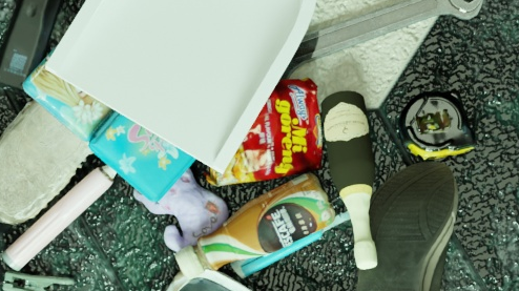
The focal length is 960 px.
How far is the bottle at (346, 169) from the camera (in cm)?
95.8
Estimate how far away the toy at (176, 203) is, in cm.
101.5
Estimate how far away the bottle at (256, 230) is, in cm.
99.1
